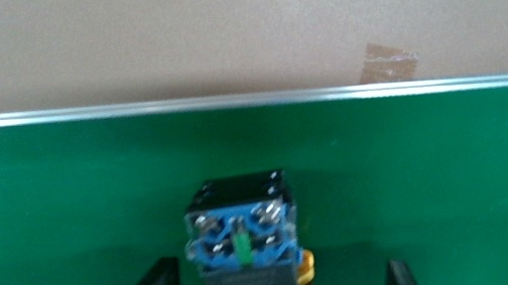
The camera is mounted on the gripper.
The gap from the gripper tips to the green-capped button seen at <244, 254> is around 4.2 centimeters.
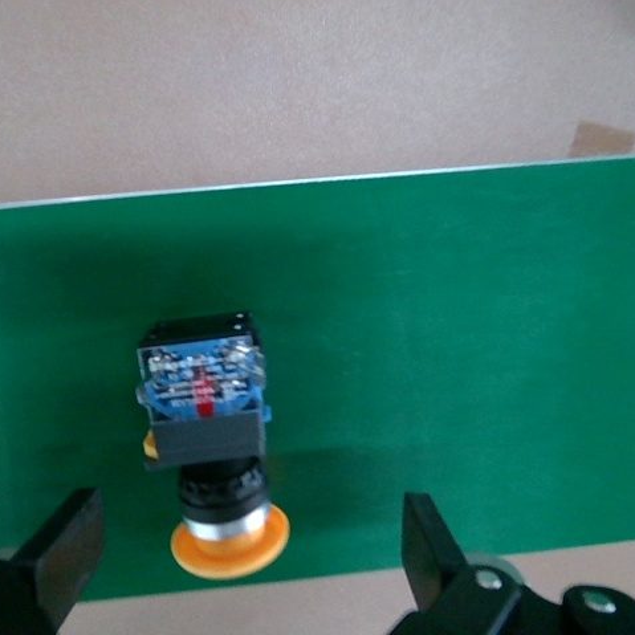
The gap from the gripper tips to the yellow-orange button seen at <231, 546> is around 1.5 centimeters.
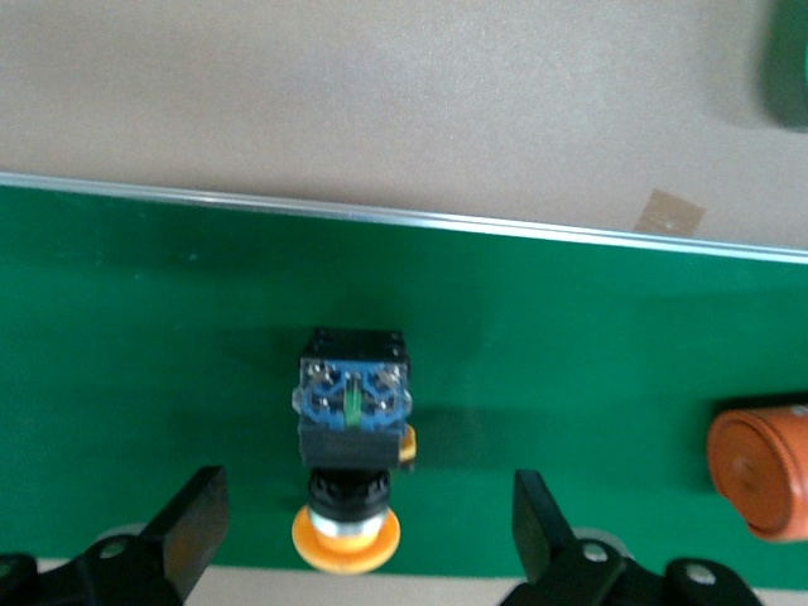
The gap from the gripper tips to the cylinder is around 14.0 centimeters.
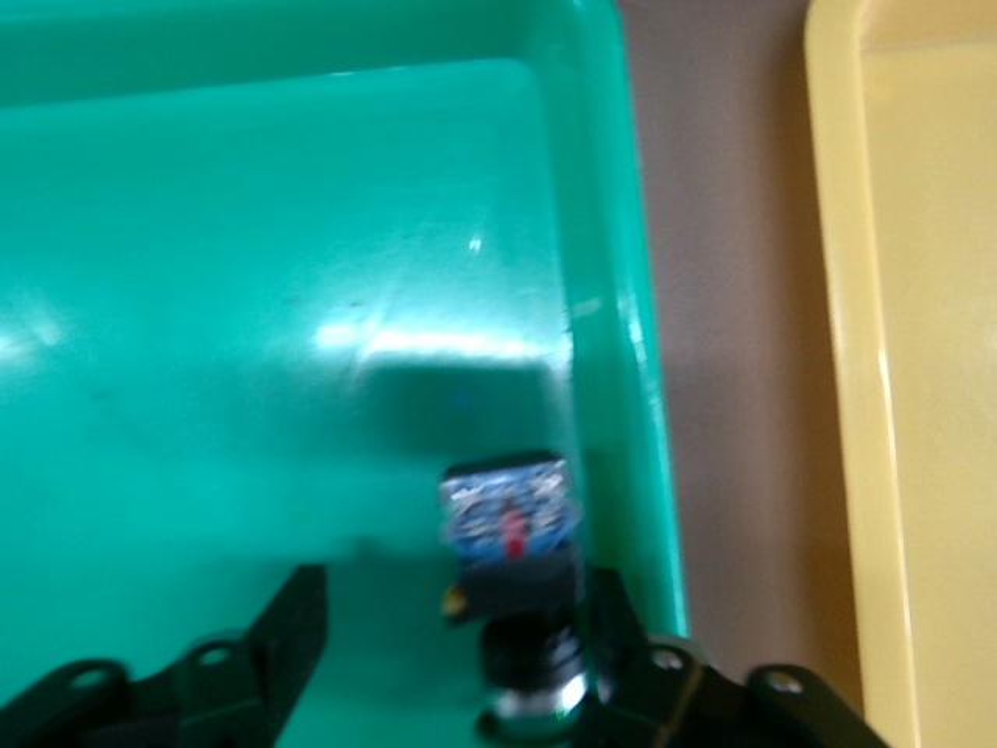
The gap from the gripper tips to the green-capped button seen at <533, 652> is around 2.5 centimeters.
